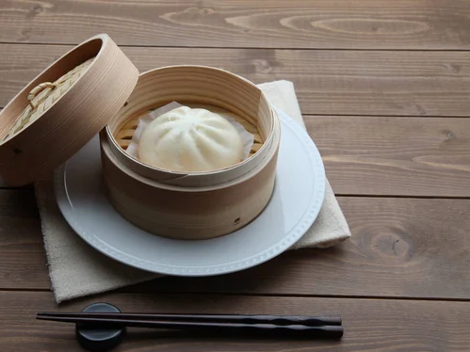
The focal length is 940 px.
> what is the distance from camera to the spot at (330, 131) minus the distance to the black chopstick at pixel (212, 326)
1. 76.3 centimetres 2. 17.5 centimetres 3. 36.5 centimetres
2
> How far back from the lens is the bamboo steamer lid?
1. 73.1 centimetres 2. 44.5 centimetres
1
> From this vantage point, how far off is the white ceramic plate?
1. 271.4 centimetres 2. 143.2 centimetres 3. 75.6 centimetres
3
> How far is the steamed bun from me, looking through this camera?
1. 36.4 centimetres 2. 17.3 centimetres 3. 76.6 centimetres 4. 161.4 centimetres
3
> how far the beige linen napkin at pixel (111, 273) from the black chopstick at pixel (212, 326)
1. 9.6 centimetres 2. 5.7 centimetres
1
